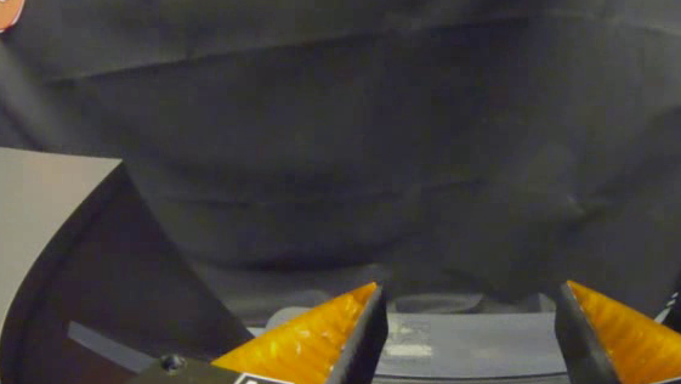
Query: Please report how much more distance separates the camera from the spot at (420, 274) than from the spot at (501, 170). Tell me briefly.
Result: 24.0 cm, approximately.
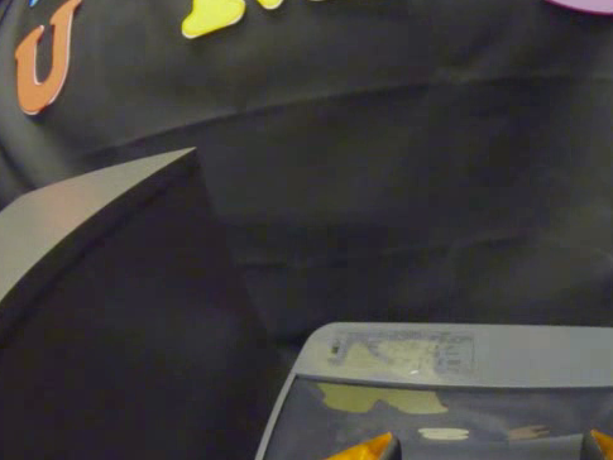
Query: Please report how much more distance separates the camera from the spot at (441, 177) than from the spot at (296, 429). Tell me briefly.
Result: 31.8 cm, approximately.
